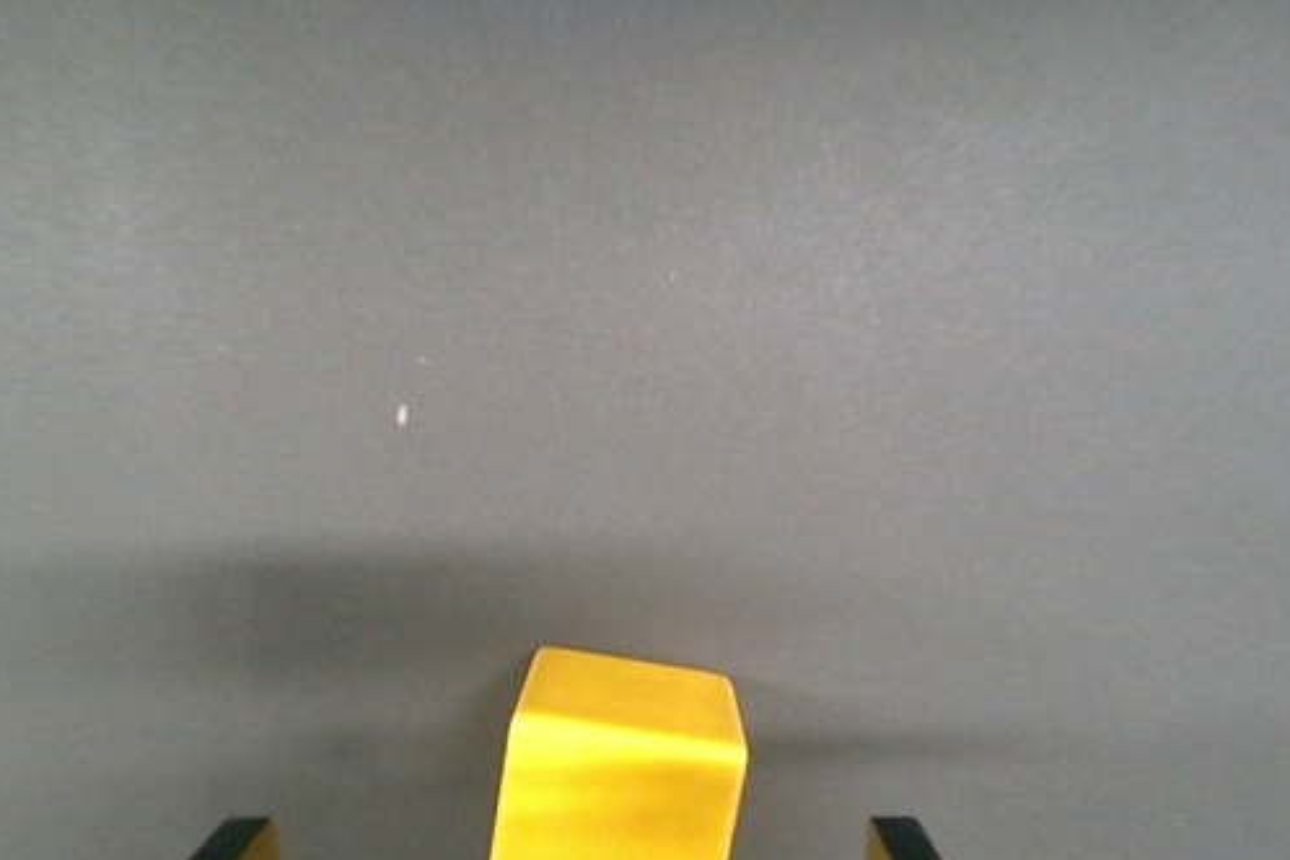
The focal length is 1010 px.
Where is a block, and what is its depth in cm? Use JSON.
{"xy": [612, 801], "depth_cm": 20.2}
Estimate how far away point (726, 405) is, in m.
0.240
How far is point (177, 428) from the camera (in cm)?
24.3
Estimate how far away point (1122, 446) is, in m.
0.240
